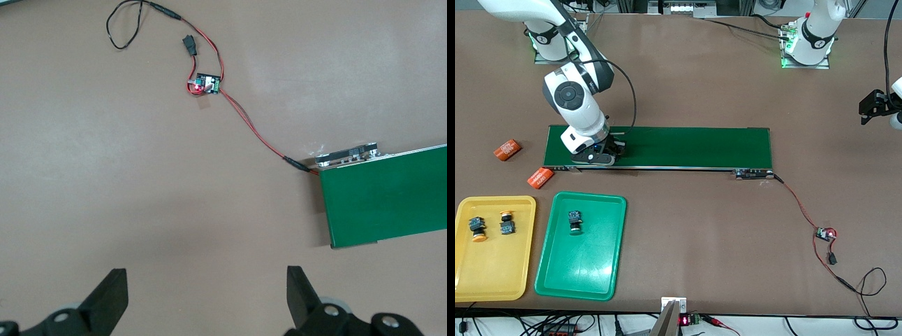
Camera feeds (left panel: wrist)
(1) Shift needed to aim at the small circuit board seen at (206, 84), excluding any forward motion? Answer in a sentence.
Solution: Move 1.1 inches left and 7.9 inches up to align with the small circuit board seen at (206, 84).
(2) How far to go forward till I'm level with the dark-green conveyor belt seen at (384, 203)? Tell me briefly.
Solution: Estimated 12.5 inches.
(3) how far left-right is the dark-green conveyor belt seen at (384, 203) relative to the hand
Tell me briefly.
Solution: About 11.6 inches right, I think.
